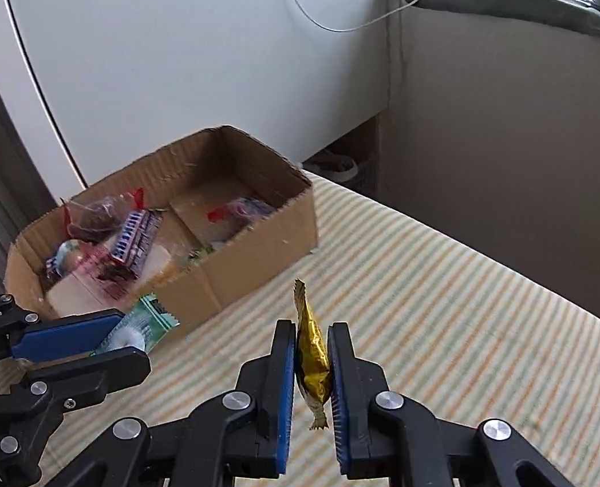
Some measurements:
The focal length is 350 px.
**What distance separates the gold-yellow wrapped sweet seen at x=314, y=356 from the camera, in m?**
From the viewpoint of this photo, the gold-yellow wrapped sweet seen at x=314, y=356 is 0.101 m away.

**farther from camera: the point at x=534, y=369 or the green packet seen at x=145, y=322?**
Between the point at x=534, y=369 and the green packet seen at x=145, y=322, the object deeper in the scene is the point at x=534, y=369.

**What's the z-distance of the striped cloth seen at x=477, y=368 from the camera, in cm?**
The depth of the striped cloth seen at x=477, y=368 is 20.5 cm.

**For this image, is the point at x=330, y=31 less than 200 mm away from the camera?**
No

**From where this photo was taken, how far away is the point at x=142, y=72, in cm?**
The point at x=142, y=72 sits 34.2 cm from the camera.

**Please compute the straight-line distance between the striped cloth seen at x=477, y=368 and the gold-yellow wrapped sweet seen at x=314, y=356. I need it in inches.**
The gold-yellow wrapped sweet seen at x=314, y=356 lies at a distance from the striped cloth seen at x=477, y=368 of about 6.4 in.

